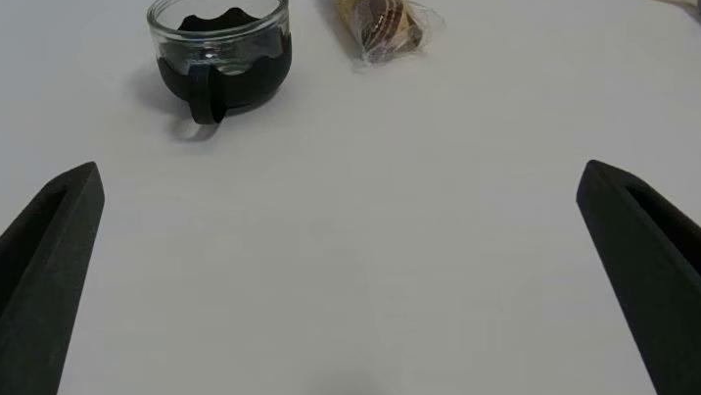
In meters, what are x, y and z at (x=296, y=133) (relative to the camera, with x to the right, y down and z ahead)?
(-0.029, -0.033, 0.333)

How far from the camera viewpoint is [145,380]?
0.708 feet

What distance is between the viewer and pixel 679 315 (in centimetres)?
9.2

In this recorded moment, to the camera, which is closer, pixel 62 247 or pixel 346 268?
pixel 62 247

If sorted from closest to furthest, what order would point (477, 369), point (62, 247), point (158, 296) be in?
1. point (62, 247)
2. point (477, 369)
3. point (158, 296)

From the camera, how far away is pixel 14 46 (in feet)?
1.416

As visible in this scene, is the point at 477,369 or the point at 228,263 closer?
the point at 477,369

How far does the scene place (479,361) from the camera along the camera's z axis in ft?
0.724

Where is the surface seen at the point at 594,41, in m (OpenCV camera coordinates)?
(0.149, -0.096, 0.401)

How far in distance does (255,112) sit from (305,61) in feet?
0.211

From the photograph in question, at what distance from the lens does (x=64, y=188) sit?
0.341 feet

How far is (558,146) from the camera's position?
317 mm

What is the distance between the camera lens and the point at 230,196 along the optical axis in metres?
0.294

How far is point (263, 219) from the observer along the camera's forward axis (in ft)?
0.922

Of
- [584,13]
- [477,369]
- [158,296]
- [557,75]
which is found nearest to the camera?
[477,369]

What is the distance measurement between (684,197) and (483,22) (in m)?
0.193

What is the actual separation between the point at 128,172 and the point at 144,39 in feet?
0.510

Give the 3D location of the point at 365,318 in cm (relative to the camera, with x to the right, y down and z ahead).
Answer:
(0.5, 4.5, 23.6)

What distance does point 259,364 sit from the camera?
0.723ft

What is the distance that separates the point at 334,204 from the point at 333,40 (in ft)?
0.547

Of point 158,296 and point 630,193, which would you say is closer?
point 630,193

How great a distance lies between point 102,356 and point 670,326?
193mm

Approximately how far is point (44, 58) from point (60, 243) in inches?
14.72
